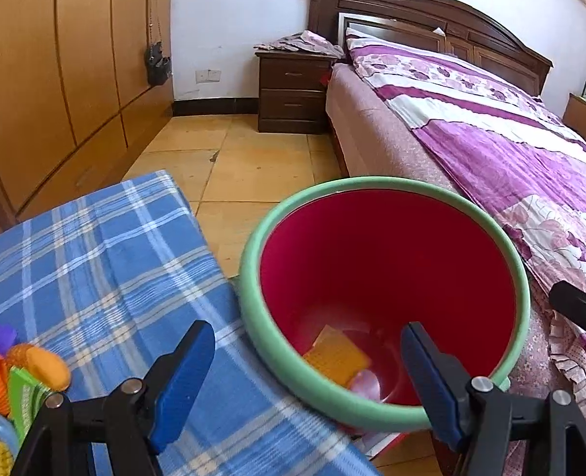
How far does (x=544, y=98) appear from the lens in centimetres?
172.3

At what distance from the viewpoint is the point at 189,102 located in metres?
1.917

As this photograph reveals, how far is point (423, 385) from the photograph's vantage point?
0.079 m

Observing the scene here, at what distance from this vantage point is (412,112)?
33.58 inches

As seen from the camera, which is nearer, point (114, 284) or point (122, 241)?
point (114, 284)

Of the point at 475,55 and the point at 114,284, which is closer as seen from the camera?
the point at 114,284

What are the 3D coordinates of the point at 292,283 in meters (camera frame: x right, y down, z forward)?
(-0.001, 0.051, 0.330)

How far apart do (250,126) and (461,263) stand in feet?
5.905

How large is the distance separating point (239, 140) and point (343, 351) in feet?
5.062

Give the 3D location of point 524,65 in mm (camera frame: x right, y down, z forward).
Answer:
(1871, -1454, 1593)

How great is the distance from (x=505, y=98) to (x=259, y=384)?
200.2 centimetres

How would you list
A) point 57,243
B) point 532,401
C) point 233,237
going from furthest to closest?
point 233,237 > point 57,243 > point 532,401

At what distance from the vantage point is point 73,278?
0.734 ft

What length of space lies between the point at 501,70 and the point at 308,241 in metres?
2.427

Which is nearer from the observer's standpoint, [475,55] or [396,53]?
[396,53]

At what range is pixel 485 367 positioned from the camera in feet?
0.656

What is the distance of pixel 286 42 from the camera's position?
5.002 feet

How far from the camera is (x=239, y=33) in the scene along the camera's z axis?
5.337 feet

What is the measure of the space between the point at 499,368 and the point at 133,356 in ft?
0.857

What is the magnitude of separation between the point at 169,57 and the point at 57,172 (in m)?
1.269

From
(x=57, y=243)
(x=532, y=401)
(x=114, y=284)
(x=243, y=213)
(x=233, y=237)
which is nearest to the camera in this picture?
(x=532, y=401)

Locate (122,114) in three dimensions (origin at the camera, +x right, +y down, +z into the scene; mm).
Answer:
(-839, -602, 1201)

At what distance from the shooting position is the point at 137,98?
131.8 cm
